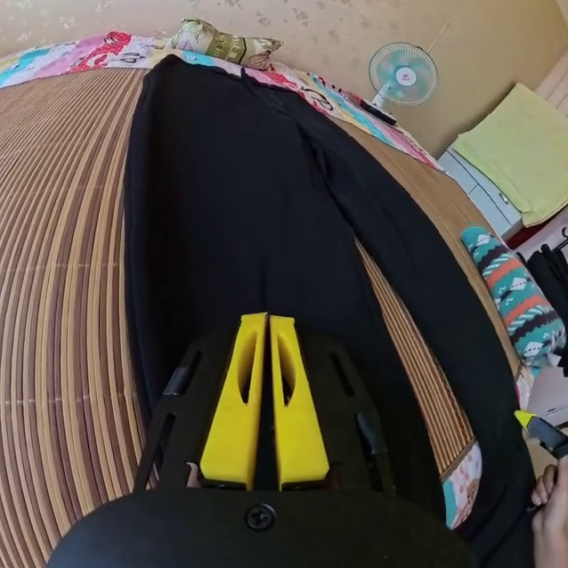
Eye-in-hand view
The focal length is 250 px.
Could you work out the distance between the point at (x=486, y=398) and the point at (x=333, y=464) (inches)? About 12.0 in.
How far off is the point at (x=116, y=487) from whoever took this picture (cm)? About 8.7 cm.
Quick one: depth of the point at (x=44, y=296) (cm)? About 12.6 cm.
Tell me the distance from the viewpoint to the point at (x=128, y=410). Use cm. About 11.7 cm.
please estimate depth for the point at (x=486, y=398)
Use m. About 0.230 m.
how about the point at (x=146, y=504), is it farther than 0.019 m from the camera Yes.
